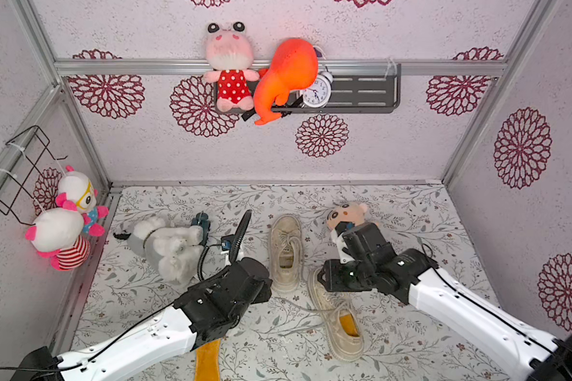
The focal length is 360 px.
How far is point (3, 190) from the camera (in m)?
0.73
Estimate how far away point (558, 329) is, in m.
0.83
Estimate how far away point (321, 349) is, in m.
0.88
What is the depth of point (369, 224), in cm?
63.6
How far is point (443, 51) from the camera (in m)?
0.94
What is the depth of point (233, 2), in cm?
84.3
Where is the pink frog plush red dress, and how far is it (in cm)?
(230, 50), 83.5 cm
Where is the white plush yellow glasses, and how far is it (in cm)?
(76, 192), 95.5 cm
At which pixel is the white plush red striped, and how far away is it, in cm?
(55, 235), 86.7 cm
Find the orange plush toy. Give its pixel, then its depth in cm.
(293, 67), 84.3 cm
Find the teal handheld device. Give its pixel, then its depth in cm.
(201, 219), 102.3 cm
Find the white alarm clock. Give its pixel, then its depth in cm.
(318, 95), 91.9 cm
